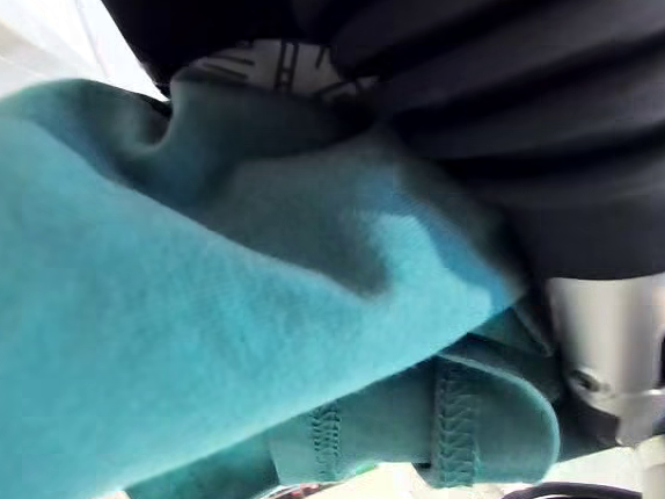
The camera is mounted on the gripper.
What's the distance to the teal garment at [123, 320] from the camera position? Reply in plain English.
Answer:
5.4cm, roughly.
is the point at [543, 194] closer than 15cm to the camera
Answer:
yes
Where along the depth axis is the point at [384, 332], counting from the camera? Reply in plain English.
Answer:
It's about 6.1cm away.
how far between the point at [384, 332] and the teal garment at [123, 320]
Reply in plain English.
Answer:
About 4.2cm apart.
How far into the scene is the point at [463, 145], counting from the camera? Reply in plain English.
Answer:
Its depth is about 6.2cm.
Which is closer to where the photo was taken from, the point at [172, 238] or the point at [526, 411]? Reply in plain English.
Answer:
Going with the point at [172, 238].
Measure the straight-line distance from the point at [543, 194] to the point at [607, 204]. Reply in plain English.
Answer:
0.9cm
